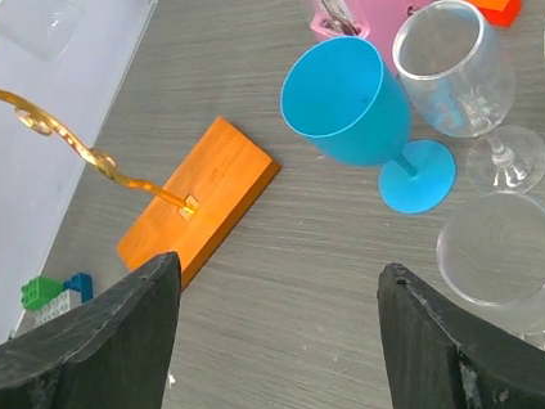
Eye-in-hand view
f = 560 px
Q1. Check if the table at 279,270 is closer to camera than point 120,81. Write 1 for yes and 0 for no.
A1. 1

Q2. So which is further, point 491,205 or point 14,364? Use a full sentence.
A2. Comparing point 491,205 with point 14,364, the object at greater depth is point 491,205.

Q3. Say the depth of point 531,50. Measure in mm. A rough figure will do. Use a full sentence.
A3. Looking through the camera, point 531,50 is about 498 mm away.

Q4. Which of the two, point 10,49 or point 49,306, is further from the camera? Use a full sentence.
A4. Of the pair point 10,49 and point 49,306, the one farther out is point 10,49.

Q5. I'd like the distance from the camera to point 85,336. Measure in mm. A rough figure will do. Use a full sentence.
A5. The z-distance from the camera to point 85,336 is 91 mm.

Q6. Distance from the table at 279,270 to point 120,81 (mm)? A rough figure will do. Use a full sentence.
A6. In the real scene, point 120,81 and the table at 279,270 are separated by 502 mm, point to point.

